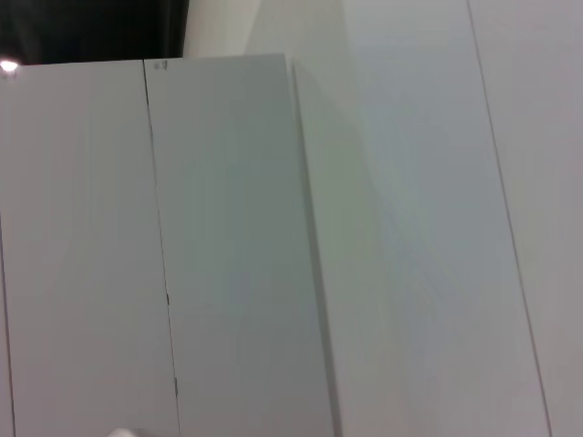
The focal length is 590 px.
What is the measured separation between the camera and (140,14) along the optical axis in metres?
4.205

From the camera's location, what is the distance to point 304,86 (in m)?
1.457

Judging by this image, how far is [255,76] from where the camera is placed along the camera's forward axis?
1.570m

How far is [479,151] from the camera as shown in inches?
28.27

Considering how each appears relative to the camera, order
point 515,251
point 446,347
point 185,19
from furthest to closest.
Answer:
point 185,19
point 446,347
point 515,251

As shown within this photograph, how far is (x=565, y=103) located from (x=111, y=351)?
3.834ft

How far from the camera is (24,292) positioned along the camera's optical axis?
1.422m

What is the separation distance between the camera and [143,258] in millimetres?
1459

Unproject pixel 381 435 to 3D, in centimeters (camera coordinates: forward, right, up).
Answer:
(113.7, 17.2, -41.8)

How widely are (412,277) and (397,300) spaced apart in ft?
0.263

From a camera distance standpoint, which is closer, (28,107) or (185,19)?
(28,107)

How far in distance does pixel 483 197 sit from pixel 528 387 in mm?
224

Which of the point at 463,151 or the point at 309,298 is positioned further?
the point at 309,298

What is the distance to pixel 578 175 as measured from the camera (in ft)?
1.855

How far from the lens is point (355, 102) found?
110.9 centimetres

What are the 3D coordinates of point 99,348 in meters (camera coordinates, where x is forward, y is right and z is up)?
(1.412, -0.454, -0.308)

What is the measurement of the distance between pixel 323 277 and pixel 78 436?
67.4cm

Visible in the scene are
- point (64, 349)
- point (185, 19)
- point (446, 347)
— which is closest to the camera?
point (446, 347)

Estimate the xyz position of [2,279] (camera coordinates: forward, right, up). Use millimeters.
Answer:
(1427, -686, -144)

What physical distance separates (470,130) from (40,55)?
4341mm

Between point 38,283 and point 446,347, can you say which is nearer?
point 446,347

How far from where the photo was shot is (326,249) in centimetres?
139.8

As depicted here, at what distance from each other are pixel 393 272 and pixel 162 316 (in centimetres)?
67.2
